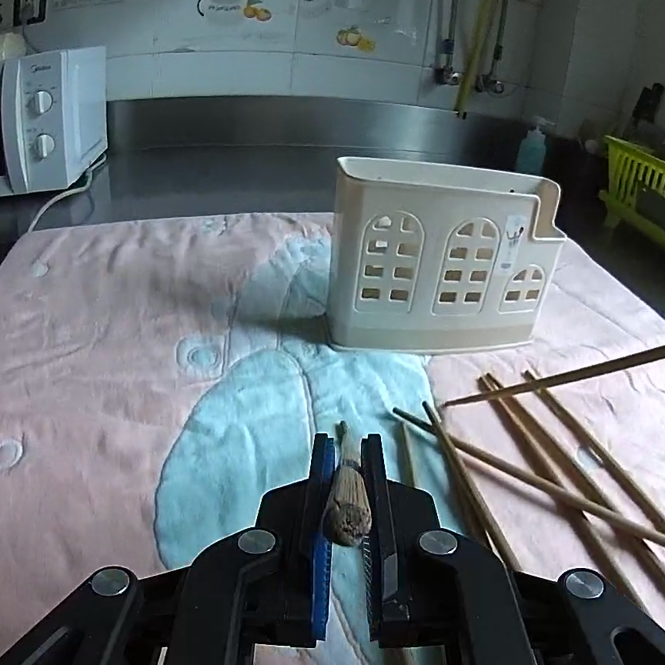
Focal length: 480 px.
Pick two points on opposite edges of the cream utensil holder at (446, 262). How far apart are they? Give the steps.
Real size ≈ 15.7 cm
Edges: (439, 352), (454, 166)
Size in the image = sqrt((454 - 439)^2 + (352 - 166)^2) = 187 px
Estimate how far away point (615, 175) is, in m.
0.823
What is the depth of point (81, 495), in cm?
23.5
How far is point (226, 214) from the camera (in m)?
0.614
